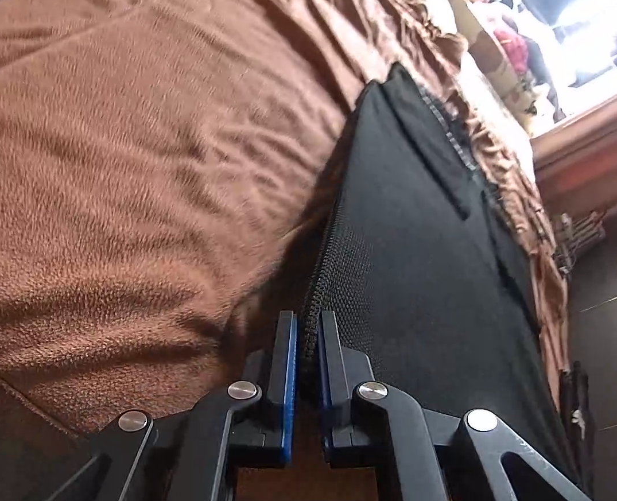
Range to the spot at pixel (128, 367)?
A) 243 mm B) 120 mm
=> B
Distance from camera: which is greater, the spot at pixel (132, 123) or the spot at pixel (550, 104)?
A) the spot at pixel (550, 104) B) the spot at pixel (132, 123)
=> A
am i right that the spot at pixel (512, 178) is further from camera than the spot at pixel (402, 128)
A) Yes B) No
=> A
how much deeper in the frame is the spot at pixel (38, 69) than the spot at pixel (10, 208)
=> 21 mm
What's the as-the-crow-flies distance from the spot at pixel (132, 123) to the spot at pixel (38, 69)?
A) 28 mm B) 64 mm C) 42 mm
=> B
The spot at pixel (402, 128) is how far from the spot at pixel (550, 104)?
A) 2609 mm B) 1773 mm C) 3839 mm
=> B
